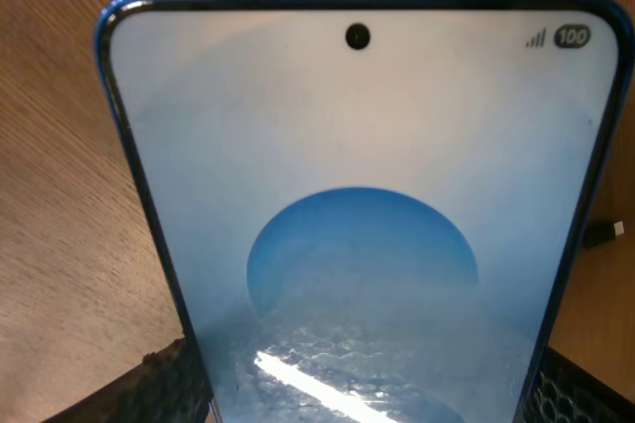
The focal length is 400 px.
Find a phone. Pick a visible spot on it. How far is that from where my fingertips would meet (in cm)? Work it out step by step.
Where the fingertips would meet: pixel (369, 363), depth ~ 9.5 cm
Phone: pixel (366, 137), depth ~ 6.1 cm
Ahead = object depth - fingertip depth = 6.1 - 9.5 = -3.4 cm
Right of the fingertips ~ 0.0 cm
Down from the fingertips ~ -4.7 cm
Straight-line distance = sqrt(ahead**2 + right**2 + down**2) = sqrt((-3.4)**2 + 0.0**2 + (-4.7)**2) = 5.8 cm
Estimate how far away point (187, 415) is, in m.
0.09
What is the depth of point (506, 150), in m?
0.06
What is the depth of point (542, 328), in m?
0.08
